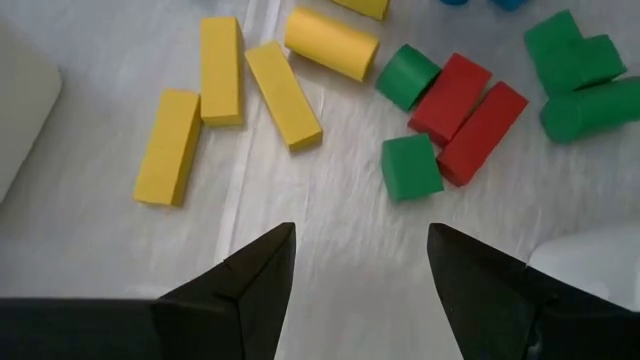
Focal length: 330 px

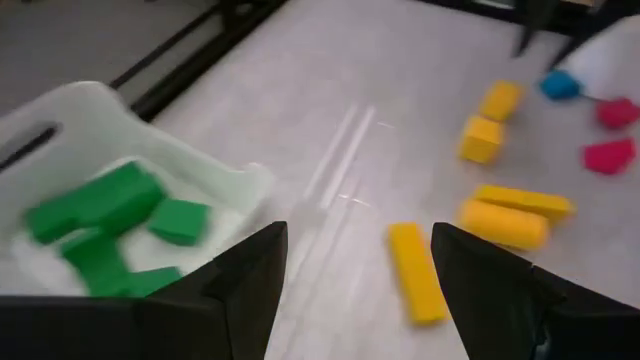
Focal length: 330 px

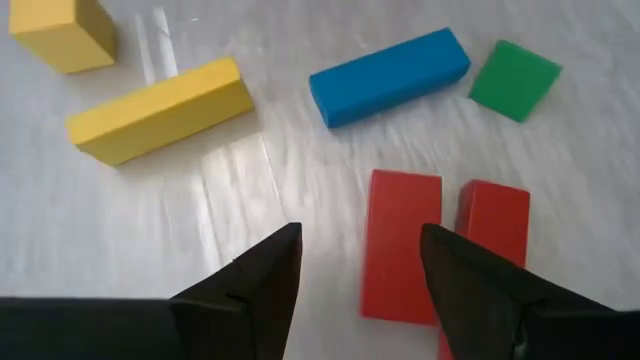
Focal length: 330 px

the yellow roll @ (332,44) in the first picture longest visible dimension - 0.062 metres
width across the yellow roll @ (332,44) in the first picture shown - 0.030 metres
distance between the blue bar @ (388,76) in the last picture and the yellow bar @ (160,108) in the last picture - 0.103 metres
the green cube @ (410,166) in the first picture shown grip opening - 0.034 metres
